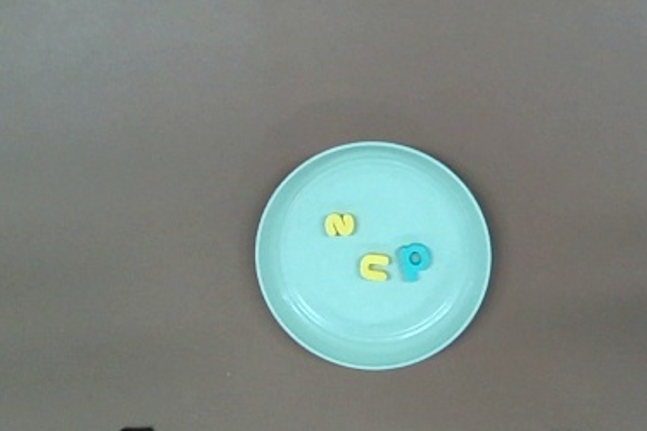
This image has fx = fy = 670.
- the blue plate width, estimated: 19.8 cm
- camera-to-blue plate distance: 57.9 cm
